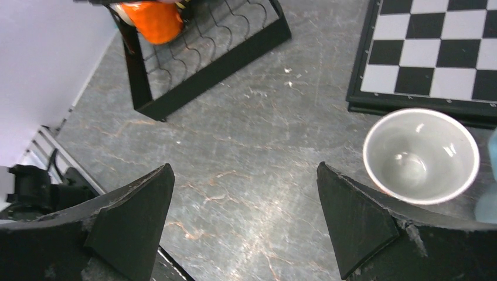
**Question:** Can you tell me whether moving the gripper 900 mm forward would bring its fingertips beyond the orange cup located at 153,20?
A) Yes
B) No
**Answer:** A

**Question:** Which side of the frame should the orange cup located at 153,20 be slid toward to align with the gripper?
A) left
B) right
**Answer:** B

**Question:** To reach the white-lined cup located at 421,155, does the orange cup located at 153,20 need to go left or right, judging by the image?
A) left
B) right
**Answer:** B

